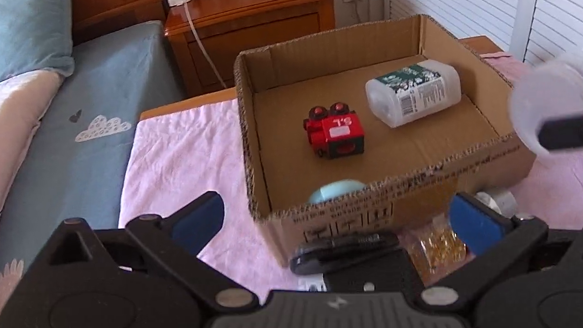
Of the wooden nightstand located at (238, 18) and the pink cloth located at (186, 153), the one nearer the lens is the pink cloth.
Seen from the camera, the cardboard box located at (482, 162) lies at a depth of 10.0 inches.
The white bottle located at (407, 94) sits 13.1 inches from the camera.
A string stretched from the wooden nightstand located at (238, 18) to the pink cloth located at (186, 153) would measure 23.1 inches.
